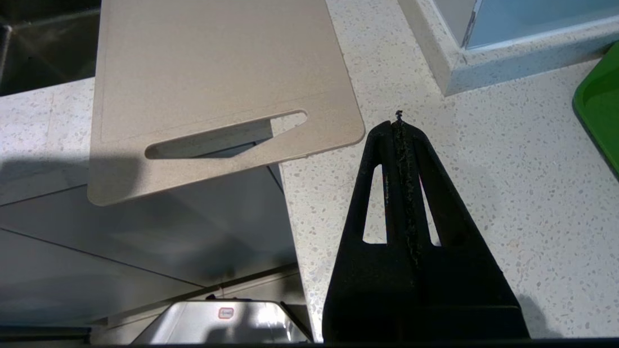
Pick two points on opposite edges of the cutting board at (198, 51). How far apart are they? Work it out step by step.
True size ≈ 24.9 cm
Opposite edges: (96, 76), (330, 19)
Size in pixels = √((330 - 96)² + (76 - 19)²) = 241 px
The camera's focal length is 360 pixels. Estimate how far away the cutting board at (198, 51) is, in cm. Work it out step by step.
Distance = focal length × true size / size in pixels = 360 × 24.9 / 241 = 37.2 cm
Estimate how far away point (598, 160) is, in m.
0.32
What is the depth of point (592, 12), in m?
0.33
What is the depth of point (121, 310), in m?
0.93
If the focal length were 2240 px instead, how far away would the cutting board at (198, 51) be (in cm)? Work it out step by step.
Distance = focal length × true size / size in pixels = 2240 × 24.9 / 241 = 231.4 cm
